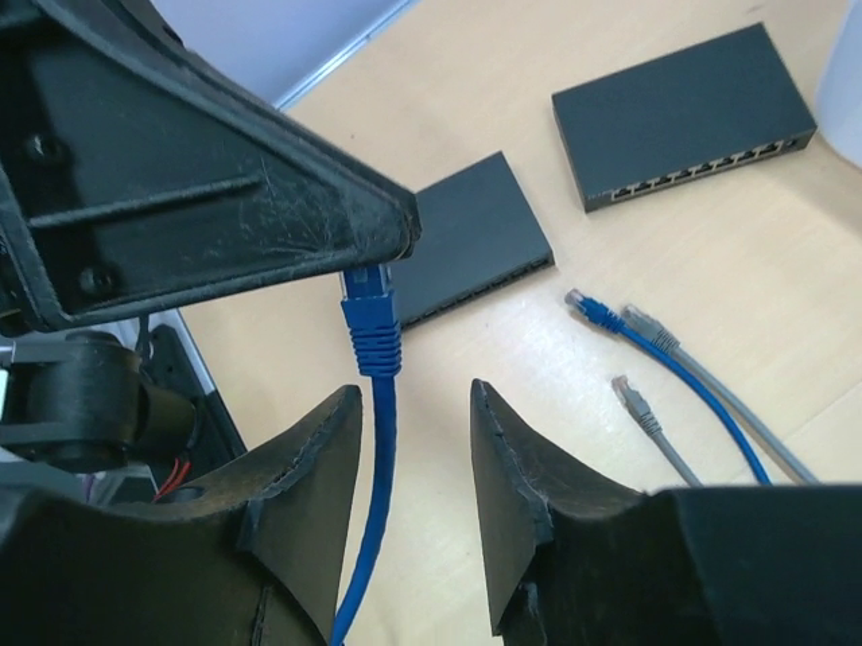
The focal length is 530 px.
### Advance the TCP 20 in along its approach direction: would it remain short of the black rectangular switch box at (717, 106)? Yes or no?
No.

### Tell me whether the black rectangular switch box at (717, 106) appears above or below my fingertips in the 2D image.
Above.

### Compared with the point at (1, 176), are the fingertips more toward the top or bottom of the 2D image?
Bottom.

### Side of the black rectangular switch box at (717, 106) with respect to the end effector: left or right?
Right.

